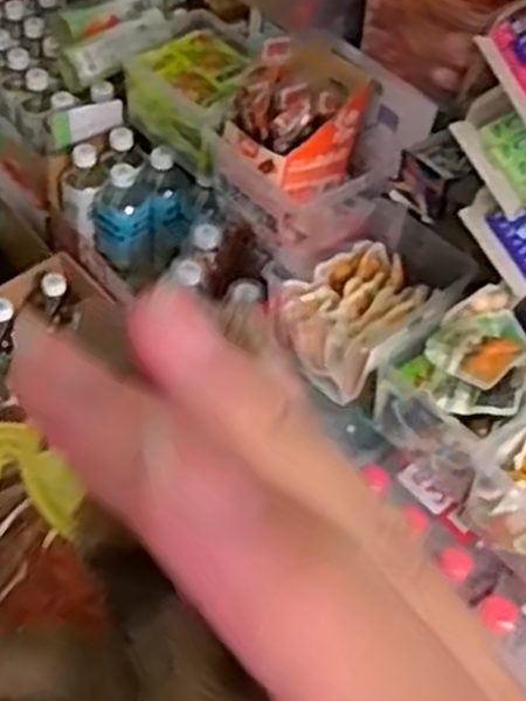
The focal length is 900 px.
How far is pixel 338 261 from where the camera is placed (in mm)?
1095

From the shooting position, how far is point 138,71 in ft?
3.91

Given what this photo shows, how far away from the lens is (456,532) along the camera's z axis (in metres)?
0.97

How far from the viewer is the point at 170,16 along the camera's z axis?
4.206 feet

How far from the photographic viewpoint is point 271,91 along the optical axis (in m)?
1.07

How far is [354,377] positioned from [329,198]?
0.710ft

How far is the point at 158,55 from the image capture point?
121.0 centimetres

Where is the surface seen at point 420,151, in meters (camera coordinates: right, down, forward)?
(0.174, -0.223, 1.043)

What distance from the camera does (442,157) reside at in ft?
3.39

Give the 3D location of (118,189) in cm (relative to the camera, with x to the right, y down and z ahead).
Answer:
(-19.9, -22.1, 123.1)

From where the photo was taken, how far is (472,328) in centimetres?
96.9

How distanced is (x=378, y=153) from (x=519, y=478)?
1.416ft

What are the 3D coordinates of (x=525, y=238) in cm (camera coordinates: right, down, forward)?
(25.9, -11.1, 93.5)

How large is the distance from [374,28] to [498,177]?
10.15 inches

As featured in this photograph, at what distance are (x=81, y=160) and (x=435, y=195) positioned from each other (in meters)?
0.49

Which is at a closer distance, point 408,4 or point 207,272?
point 408,4

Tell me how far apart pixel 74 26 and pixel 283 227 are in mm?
457

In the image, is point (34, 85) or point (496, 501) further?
point (34, 85)

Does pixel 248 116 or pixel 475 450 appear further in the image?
pixel 248 116

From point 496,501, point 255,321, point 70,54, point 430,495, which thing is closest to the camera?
point 496,501

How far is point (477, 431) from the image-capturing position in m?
0.90

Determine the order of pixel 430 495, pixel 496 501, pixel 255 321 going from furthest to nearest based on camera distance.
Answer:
pixel 255 321
pixel 430 495
pixel 496 501

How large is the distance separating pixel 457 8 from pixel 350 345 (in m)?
0.36
